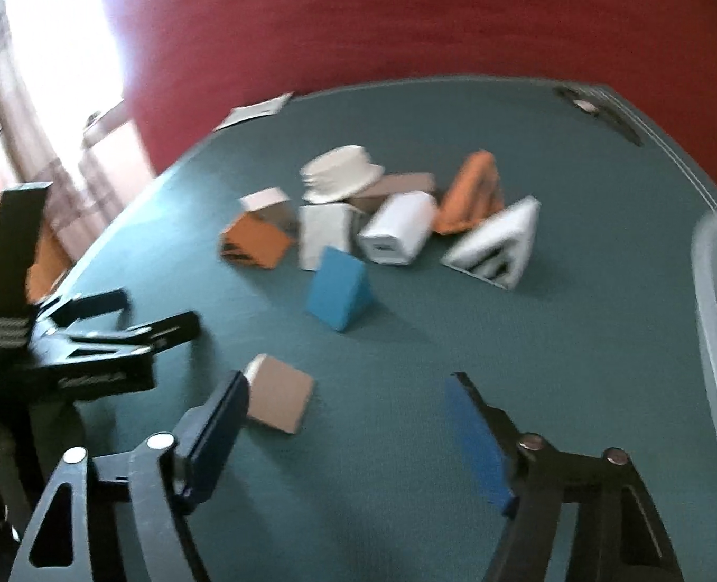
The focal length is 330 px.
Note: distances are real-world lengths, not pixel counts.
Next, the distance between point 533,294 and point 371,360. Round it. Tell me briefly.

Somewhere around 9 centimeters.

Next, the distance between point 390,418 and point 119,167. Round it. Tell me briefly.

Somewhere around 191 centimeters.

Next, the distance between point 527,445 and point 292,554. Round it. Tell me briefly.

Somewhere around 10 centimeters.

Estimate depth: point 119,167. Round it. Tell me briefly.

Maybe 132 centimeters.

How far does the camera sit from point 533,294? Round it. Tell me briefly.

Depth: 16 centimeters.

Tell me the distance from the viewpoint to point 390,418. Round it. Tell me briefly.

13 centimeters, roughly.

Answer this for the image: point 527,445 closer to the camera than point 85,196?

yes

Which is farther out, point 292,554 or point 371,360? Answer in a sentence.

It's point 371,360.

